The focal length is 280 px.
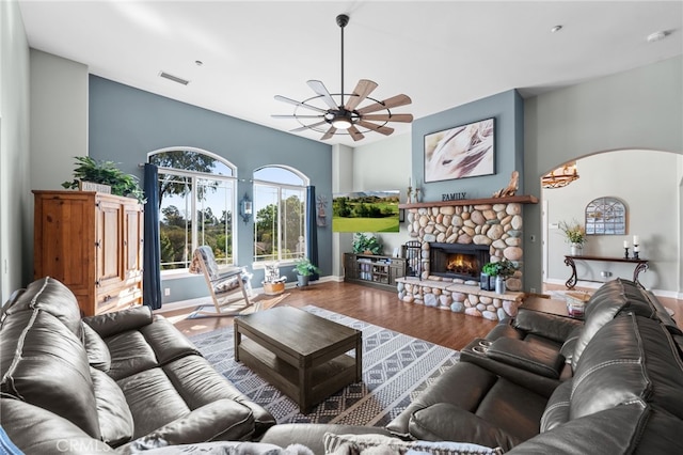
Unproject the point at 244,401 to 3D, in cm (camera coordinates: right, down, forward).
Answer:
(-46, 83, 134)

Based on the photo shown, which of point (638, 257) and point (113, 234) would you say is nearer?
point (113, 234)

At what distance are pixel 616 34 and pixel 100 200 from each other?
5532 millimetres

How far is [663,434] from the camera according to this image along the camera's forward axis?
580 mm

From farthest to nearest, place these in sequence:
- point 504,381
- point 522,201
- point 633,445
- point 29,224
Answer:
point 522,201
point 29,224
point 504,381
point 633,445

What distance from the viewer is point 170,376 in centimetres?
172

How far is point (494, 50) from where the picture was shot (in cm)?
314

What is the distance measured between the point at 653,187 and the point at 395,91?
18.1 feet

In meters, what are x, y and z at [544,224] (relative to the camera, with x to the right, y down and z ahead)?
(4.98, -0.07, 6.85)

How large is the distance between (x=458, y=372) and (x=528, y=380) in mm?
334

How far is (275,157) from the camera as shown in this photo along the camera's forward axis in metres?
5.70

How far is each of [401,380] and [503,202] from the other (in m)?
2.97

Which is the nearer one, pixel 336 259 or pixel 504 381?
pixel 504 381

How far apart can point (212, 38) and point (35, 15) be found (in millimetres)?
1556

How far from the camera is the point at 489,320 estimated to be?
389 cm

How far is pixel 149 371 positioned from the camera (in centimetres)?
175

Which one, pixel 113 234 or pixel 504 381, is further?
pixel 113 234

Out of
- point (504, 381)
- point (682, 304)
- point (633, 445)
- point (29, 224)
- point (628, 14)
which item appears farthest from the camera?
point (682, 304)

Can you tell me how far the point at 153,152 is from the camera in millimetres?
4191

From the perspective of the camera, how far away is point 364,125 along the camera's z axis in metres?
2.75

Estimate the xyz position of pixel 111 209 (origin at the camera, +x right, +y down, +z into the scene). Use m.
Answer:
(-2.46, -0.19, 2.98)

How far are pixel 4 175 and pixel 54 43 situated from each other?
1.93m

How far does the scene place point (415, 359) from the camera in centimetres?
275
